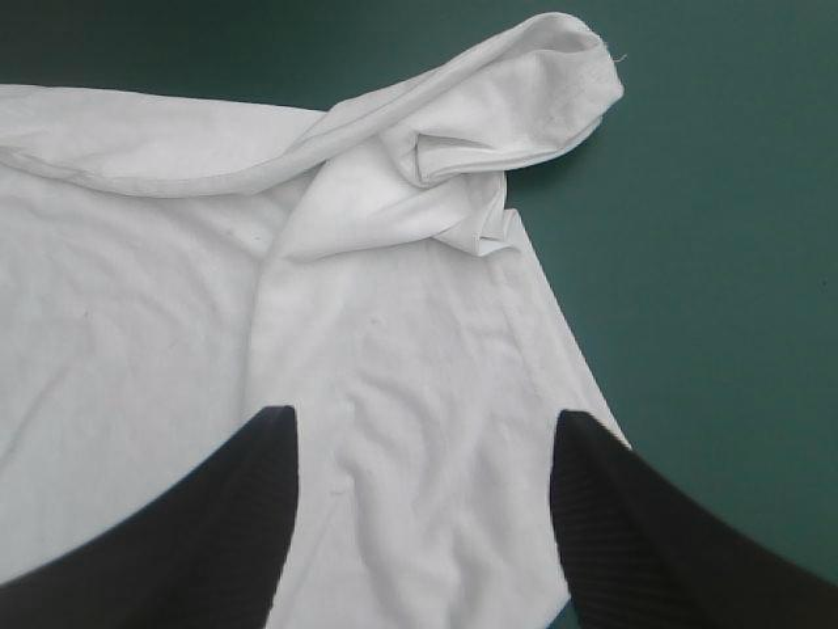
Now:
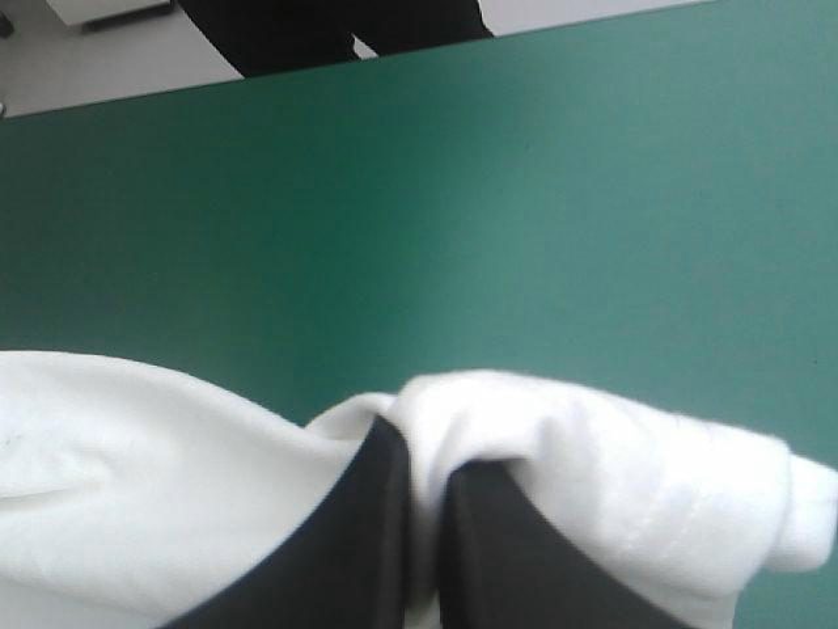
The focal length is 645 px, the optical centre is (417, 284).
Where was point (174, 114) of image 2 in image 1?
out of view
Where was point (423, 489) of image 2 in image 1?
moved
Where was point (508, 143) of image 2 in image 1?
out of view
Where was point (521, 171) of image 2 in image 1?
out of view
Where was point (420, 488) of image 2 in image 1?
moved
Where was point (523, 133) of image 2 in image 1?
out of view
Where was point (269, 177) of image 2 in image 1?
out of view
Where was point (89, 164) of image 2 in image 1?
out of view
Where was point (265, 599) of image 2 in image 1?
on the gripper
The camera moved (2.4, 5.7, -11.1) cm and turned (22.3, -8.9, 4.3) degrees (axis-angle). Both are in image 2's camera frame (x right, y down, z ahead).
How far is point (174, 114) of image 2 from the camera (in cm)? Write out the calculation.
Match in image 1: out of view, so can't triangulate
Depth ≈ 64.7 cm
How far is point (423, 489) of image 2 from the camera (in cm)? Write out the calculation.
Match in image 1: it moved, so can't triangulate
Depth ≈ 9.8 cm
